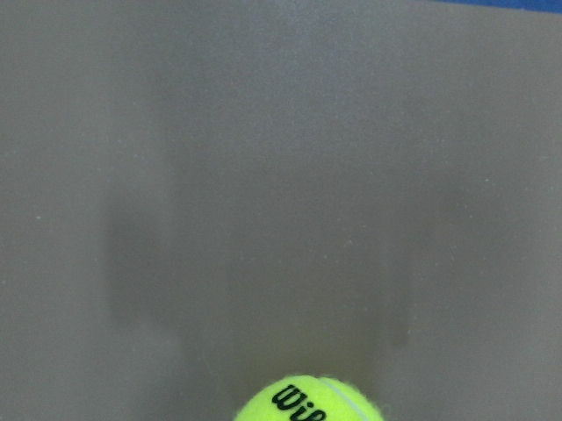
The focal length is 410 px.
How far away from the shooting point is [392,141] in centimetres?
18.9

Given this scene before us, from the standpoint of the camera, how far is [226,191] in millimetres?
189

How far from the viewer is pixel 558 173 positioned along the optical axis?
0.19 meters

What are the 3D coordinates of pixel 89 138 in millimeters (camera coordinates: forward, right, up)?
(186, -88, 33)

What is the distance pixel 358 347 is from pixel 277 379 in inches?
1.64

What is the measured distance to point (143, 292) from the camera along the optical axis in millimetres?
191

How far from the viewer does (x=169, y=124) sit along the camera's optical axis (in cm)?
18.6

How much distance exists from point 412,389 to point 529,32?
0.18 meters

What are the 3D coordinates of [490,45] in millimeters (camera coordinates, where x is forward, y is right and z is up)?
(187, 97, 76)

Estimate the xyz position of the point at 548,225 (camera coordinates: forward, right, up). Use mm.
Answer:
(192, 127, -8)

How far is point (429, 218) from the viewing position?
0.19m

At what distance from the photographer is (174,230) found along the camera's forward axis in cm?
18.9

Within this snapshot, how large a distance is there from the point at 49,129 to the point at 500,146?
0.21 m

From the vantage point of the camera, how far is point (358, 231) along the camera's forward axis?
19.1cm

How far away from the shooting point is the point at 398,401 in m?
0.20

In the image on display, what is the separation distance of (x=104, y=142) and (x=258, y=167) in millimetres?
72

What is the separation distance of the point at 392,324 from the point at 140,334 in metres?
0.12

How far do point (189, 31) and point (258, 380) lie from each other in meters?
0.17
